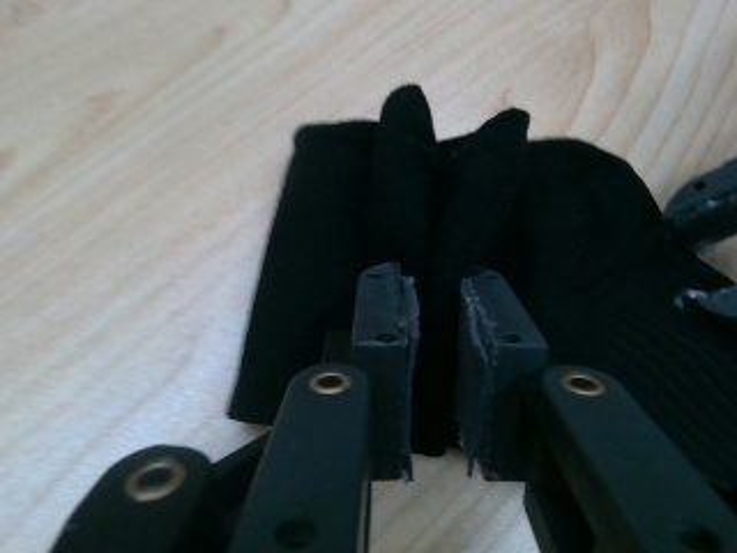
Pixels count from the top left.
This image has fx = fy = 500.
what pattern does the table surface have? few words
light wood grain
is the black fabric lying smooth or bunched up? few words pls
bunched up in folds
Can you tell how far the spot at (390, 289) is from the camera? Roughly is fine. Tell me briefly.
Approximately 0.09 m.
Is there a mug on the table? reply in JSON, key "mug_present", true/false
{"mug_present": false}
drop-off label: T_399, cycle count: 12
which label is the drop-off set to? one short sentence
The drop-off label is T_399.
